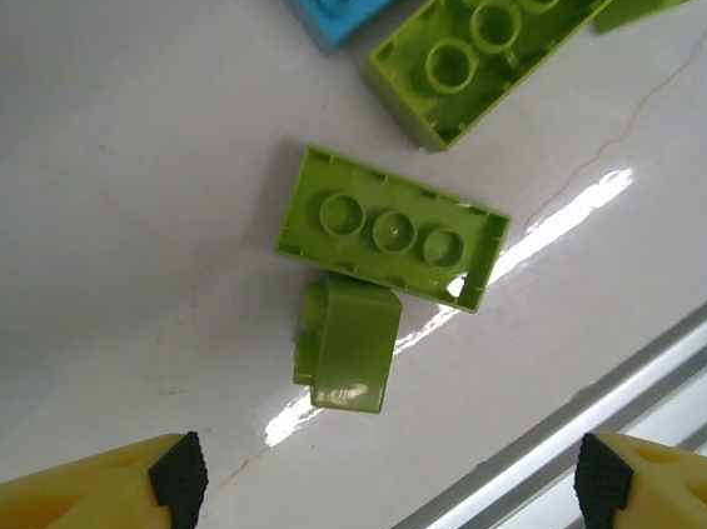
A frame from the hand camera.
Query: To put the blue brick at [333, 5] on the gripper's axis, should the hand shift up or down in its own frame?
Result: Up.
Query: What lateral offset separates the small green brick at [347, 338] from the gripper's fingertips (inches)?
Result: 0.4 inches left.
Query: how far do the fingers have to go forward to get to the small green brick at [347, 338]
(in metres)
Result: 0.038 metres.
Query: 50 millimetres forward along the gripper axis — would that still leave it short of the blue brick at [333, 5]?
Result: Yes.
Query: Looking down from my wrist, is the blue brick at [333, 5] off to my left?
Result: Yes.
